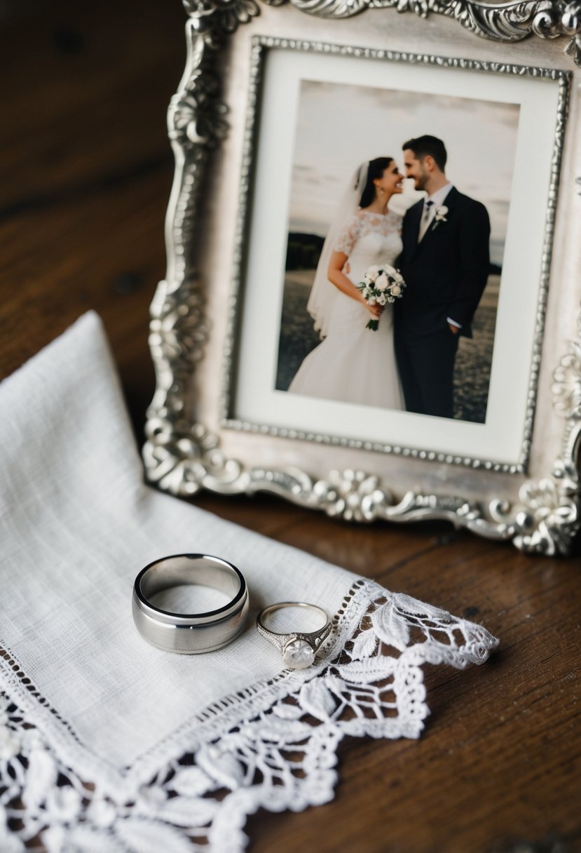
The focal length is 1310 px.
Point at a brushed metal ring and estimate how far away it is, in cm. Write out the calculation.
Pixel: (190, 623)
Endpoints: (132, 605), (248, 602)
Apparent size = √((248 - 132)² + (605 - 602)²) = 116 px
Actual size ≈ 2.4 cm
Distance = focal length · actual size / apparent size = 1310 · 2.4 / 116 = 27.1 cm
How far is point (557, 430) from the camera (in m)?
0.306
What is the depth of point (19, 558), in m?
0.291
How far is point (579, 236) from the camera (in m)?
0.298
